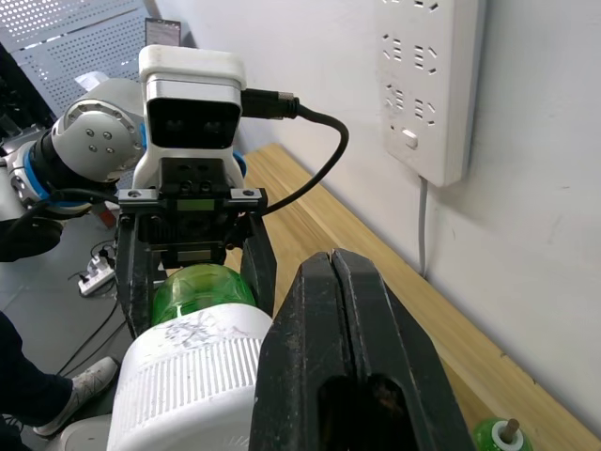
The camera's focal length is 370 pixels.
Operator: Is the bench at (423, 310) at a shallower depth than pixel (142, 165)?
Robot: No.
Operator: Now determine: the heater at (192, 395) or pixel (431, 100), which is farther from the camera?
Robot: pixel (431, 100)
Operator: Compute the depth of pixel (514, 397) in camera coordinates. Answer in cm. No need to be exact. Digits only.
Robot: 37
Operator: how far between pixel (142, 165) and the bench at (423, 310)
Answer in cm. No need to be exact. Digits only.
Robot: 38
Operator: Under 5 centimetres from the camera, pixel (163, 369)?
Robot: No.
